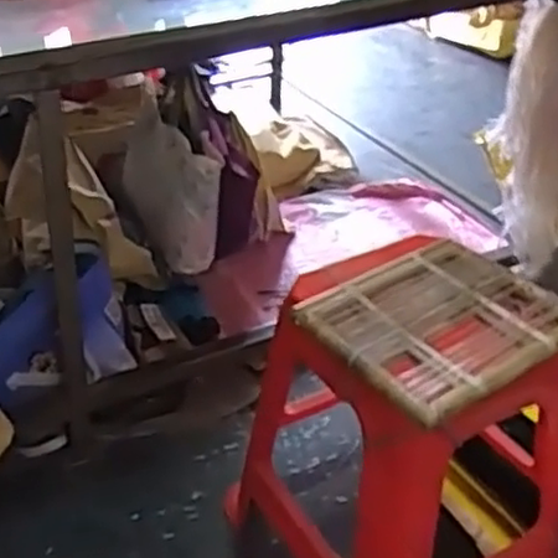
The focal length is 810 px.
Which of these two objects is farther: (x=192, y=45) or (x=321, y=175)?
(x=321, y=175)

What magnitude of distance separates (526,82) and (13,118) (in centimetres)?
113.1

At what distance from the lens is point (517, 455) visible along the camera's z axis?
4.297 feet

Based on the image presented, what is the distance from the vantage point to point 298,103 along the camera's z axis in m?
2.393

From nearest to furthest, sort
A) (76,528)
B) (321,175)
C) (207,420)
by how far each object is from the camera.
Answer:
(76,528) → (207,420) → (321,175)

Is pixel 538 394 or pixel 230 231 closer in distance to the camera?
pixel 538 394

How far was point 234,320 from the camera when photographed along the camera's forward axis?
179.8 centimetres

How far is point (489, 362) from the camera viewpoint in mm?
987

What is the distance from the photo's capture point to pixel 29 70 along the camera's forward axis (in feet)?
3.317

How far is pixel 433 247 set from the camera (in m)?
1.147

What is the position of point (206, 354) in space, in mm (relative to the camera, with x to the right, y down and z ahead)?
(-129, 126, 1465)

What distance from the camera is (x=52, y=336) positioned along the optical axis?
1291 mm

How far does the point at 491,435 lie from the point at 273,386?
1.152 feet

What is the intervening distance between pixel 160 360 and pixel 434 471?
1.901ft

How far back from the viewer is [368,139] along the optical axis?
2.294 meters

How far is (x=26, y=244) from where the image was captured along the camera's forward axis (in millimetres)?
1456

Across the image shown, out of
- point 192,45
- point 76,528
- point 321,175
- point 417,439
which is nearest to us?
point 417,439

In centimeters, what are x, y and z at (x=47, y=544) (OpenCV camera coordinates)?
(-35.0, 39.1, 129.0)

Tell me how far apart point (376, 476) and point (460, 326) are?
206mm

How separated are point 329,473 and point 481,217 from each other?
84.7 centimetres

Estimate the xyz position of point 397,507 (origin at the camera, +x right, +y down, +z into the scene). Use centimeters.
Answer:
(14.1, 27.0, 106.7)

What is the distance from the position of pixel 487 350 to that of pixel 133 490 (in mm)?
665

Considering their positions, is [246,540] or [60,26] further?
[246,540]
